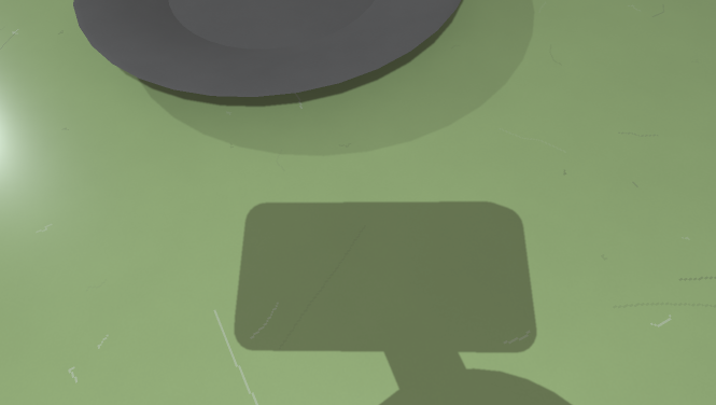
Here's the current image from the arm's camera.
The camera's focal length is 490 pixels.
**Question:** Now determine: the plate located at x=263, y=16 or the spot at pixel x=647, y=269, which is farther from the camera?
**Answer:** plate located at x=263, y=16

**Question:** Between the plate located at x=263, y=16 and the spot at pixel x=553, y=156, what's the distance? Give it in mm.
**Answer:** 153

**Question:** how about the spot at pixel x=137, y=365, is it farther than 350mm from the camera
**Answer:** No

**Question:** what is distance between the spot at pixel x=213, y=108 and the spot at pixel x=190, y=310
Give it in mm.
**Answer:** 95

